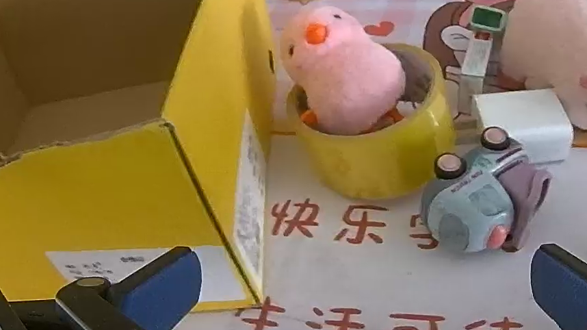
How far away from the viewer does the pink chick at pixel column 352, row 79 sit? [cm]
~25.2 cm.
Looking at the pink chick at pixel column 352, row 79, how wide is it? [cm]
~4.5 cm.
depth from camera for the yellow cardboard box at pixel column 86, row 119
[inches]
~14.0 in.
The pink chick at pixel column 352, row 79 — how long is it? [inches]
~2.8 in.
